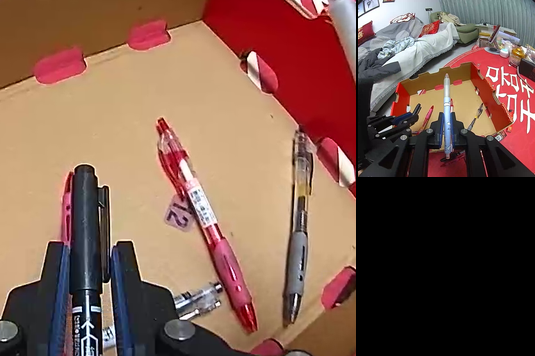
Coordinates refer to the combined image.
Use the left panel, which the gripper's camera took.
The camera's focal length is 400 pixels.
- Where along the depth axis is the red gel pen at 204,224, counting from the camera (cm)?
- 22.5 cm.
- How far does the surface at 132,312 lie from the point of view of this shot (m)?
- 0.087 m.
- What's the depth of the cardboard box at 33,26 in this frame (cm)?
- 22.0 cm.
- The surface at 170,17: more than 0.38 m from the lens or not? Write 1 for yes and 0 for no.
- 0
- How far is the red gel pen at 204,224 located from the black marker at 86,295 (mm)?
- 126 mm.
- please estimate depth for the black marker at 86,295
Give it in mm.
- 107 mm.
